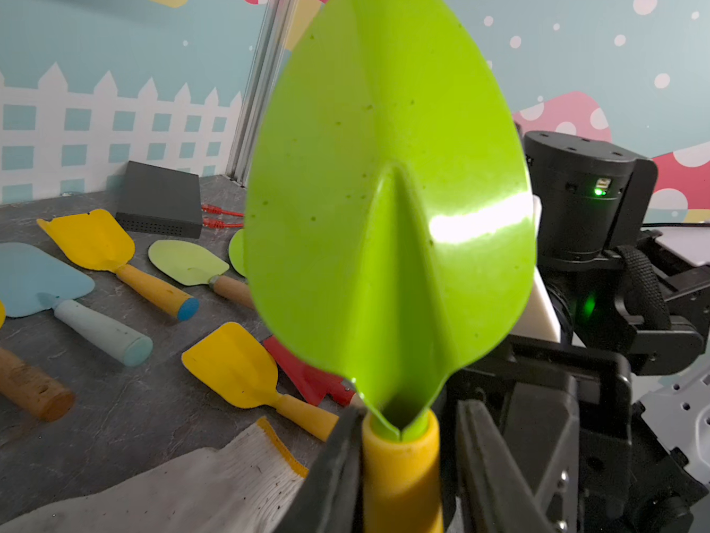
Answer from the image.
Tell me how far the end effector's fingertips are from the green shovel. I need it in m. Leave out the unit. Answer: 0.051
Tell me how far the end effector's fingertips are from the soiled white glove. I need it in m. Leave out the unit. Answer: 0.267
